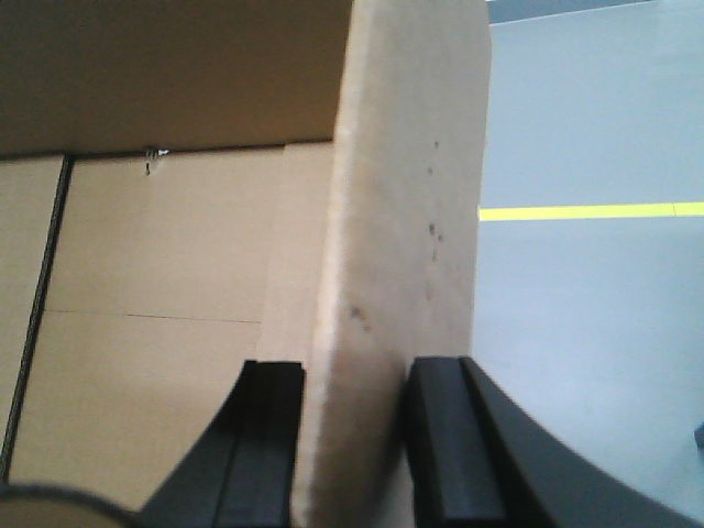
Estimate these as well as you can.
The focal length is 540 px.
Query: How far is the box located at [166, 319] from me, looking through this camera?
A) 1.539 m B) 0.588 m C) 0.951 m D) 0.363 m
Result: D
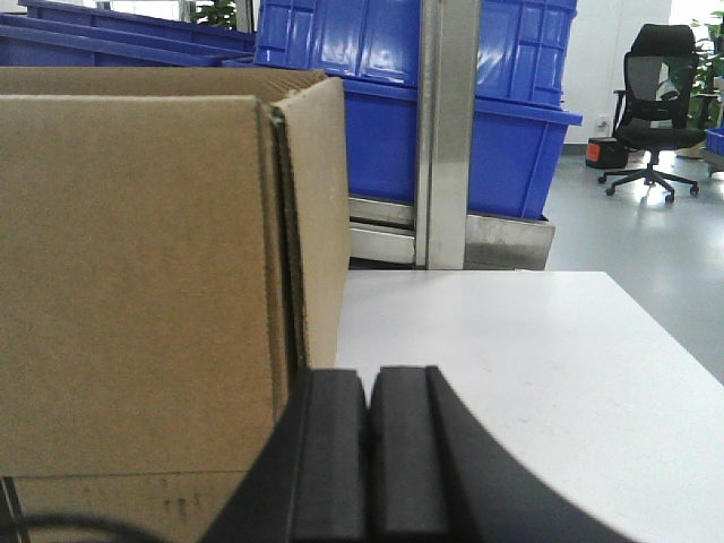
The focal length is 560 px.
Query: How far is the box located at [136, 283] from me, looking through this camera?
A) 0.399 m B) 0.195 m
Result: B
